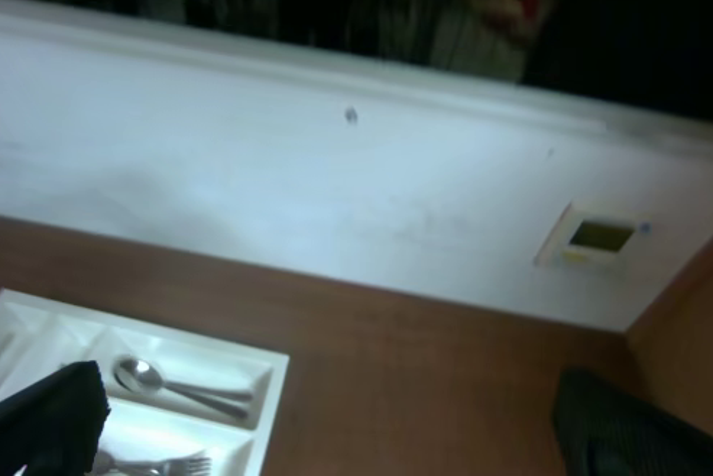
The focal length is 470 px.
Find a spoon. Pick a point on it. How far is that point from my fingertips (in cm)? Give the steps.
Where the fingertips would meet: at (323, 386), depth ≈ 9.5 cm
Spoon: at (136, 375), depth ≈ 65.9 cm
Ahead = object depth − fingertip depth = 65.9 − 9.5 = 56.4 cm
Right of the fingertips ≈ -26.4 cm
Down from the fingertips ≈ 19.3 cm
Distance = √(ahead² + right² + down²) = √(56.4² + (-26.4)² + 19.3²) = 65.2 cm
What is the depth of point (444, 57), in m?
0.59
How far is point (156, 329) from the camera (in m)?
0.68
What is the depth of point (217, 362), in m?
0.67
